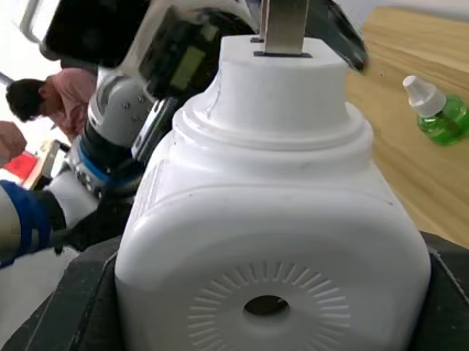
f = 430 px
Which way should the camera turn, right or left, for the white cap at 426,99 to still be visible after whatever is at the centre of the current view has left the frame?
right

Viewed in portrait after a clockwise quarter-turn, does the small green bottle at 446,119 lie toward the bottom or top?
bottom

